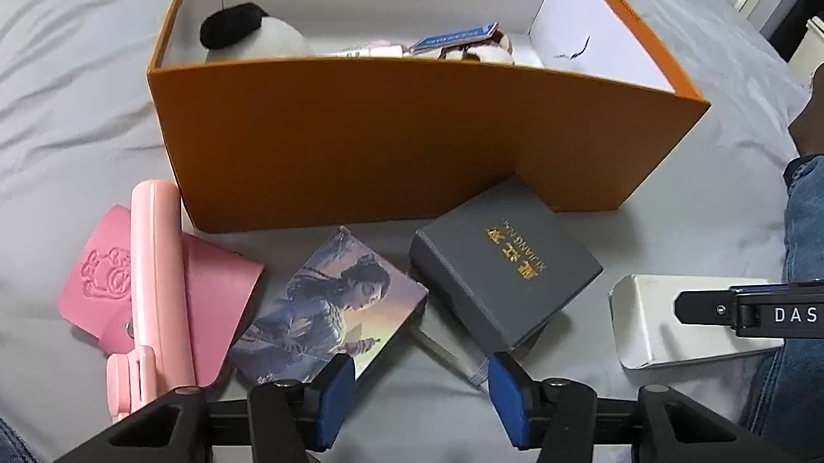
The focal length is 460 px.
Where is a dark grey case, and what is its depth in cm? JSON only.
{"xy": [471, 254], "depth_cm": 21.9}
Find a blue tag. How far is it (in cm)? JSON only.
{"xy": [481, 33], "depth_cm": 27.8}
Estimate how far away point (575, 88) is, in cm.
19.7
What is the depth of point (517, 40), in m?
0.40
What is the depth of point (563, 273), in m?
0.22
